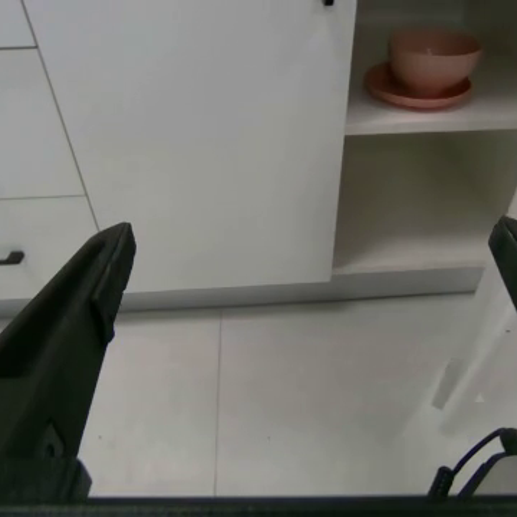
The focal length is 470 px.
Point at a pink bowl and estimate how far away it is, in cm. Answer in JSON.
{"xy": [435, 43], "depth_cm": 79.5}
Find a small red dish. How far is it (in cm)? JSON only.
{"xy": [381, 85], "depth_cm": 75.8}
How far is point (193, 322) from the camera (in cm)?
92.9
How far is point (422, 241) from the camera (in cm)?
93.5
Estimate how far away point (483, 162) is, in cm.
99.5
